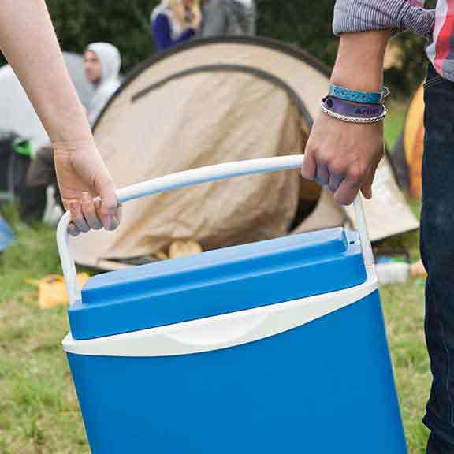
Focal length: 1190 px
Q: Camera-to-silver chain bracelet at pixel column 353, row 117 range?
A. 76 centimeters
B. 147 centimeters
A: B. 147 centimeters
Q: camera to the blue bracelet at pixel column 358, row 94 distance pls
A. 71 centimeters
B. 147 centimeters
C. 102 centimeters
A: B. 147 centimeters
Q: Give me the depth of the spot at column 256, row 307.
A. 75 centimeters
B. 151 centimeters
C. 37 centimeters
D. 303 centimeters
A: B. 151 centimeters
